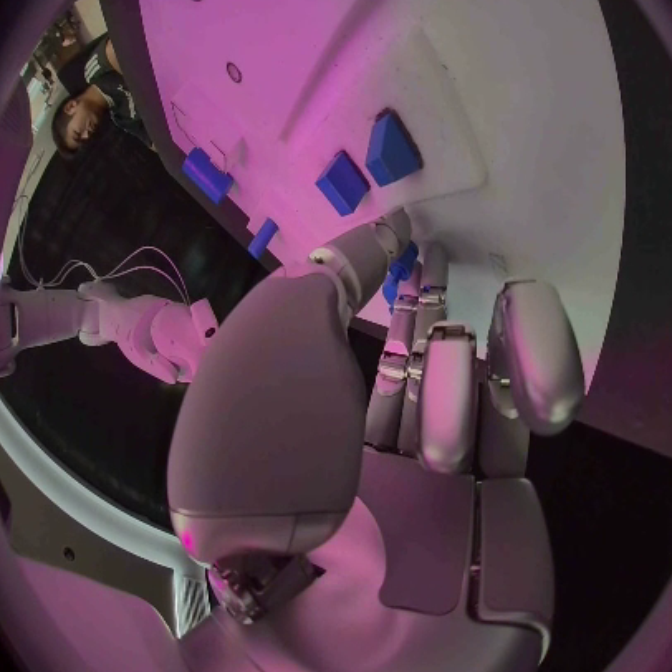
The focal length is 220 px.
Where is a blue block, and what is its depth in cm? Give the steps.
Position in the image: (341, 182)
Endpoints: (329, 166), (359, 204)
Span in the image = sqrt((359 - 329)^2 + (204 - 166)^2) = 48 px
Real span: about 2.1 cm
Distance = focal length * real span / span in the image = 220 * 2.1 / 48 = 9.6 cm
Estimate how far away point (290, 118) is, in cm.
10.1
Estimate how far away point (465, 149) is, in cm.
6.7
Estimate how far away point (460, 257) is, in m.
0.12
